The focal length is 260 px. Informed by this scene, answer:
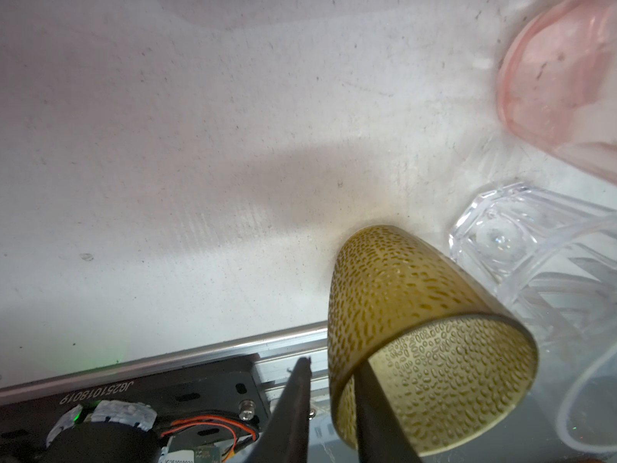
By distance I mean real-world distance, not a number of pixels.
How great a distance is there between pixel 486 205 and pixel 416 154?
0.175ft

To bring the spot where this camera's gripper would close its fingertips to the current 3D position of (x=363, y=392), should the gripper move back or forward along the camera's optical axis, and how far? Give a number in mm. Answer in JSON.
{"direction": "back", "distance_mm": 20}

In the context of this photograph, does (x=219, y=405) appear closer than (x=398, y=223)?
No

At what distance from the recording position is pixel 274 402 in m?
0.205

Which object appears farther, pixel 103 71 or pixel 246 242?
pixel 246 242

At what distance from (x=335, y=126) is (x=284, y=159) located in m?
0.028

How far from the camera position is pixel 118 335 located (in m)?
0.170

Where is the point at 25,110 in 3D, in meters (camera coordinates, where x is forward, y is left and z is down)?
(0.114, 0.113, -0.045)

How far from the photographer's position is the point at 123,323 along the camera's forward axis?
166mm

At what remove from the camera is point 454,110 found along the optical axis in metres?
0.119

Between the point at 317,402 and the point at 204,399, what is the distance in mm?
82

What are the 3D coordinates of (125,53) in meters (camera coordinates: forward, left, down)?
(0.106, 0.071, -0.065)

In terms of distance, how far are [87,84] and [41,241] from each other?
7.8 centimetres

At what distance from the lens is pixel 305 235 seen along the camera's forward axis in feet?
0.478

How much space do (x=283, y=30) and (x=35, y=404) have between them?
0.256 m

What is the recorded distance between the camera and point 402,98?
11.6 cm

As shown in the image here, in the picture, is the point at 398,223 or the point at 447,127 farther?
the point at 398,223

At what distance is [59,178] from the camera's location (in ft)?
0.415

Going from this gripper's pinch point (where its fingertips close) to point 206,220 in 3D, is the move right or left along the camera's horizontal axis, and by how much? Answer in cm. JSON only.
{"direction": "left", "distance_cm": 6.0}

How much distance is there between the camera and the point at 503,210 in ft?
0.439

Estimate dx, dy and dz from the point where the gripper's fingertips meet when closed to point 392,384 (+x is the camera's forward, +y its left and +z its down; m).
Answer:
(0.019, -0.030, 0.014)

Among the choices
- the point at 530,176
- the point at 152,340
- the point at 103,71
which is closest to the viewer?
the point at 103,71

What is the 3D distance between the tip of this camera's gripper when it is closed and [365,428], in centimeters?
3.2

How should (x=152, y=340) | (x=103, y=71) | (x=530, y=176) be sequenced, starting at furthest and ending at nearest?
(x=152, y=340)
(x=530, y=176)
(x=103, y=71)

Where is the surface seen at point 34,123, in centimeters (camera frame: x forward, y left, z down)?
(11.7, 11.2, -4.2)

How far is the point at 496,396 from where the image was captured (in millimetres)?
93
